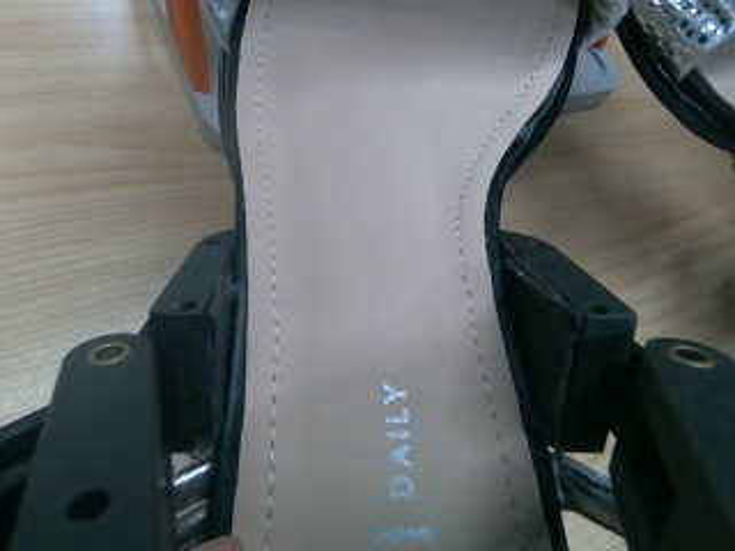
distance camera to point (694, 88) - 17.1 cm.
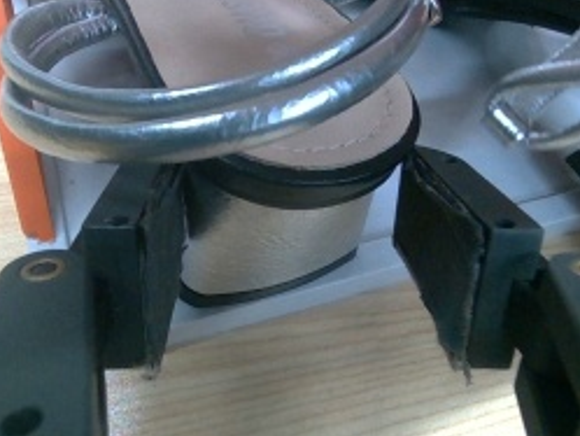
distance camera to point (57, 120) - 7.6 cm.
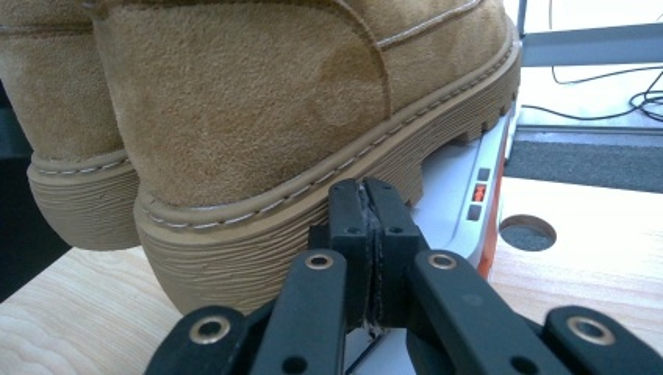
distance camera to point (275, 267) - 10.2 cm.
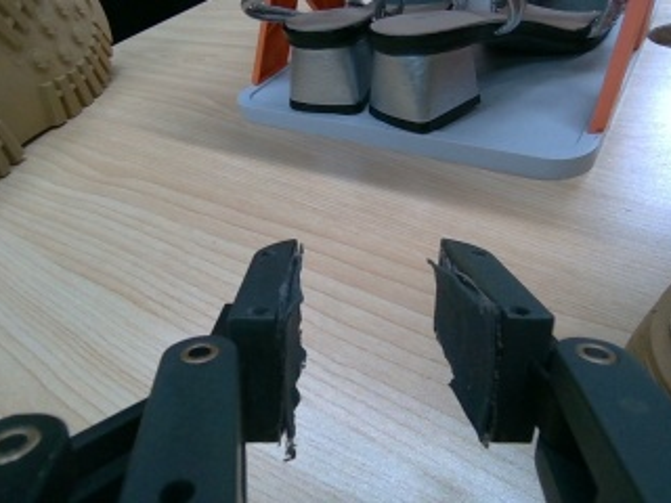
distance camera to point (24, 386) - 18.7 cm.
